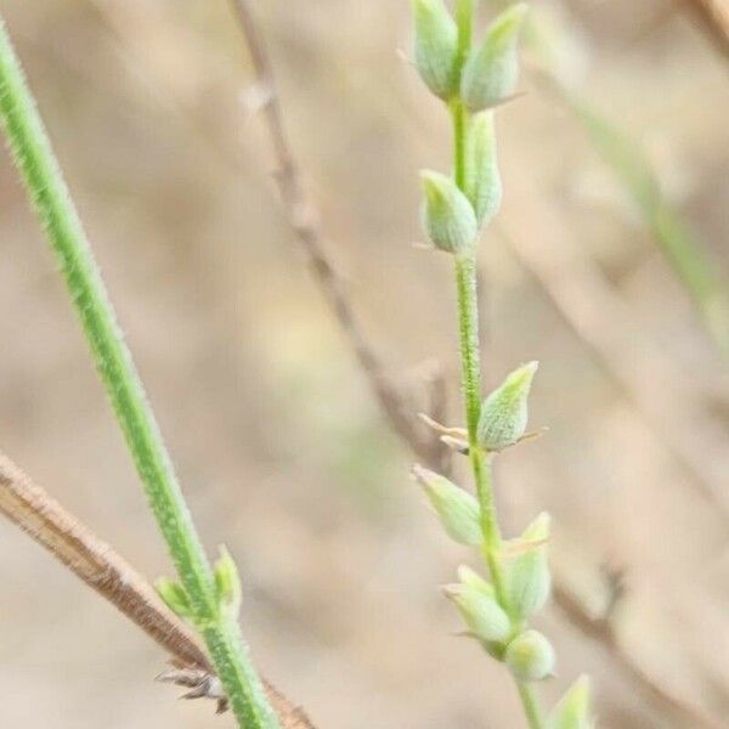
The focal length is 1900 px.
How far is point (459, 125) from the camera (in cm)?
9.1
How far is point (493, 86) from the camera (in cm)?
9.0
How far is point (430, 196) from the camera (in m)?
0.092
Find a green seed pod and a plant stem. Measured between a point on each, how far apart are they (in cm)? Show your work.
Green seed pod: pixel (482, 169), depth ≈ 9.3 cm
Plant stem: pixel (474, 365), depth ≈ 9.5 cm
Difference in the image plane ≈ 1.0 cm
Depth difference = 9.5 − 9.3 = 0.2 cm
Straight-line distance = √(difference in the image plane² + depth difference²) = √(1.0² + 0.2²) = 1.0 cm
